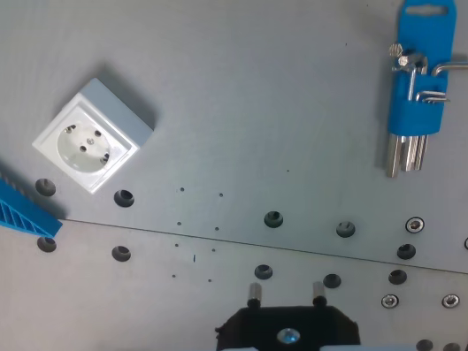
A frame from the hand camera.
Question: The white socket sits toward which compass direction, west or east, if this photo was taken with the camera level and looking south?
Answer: east

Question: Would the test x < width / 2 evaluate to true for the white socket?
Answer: yes

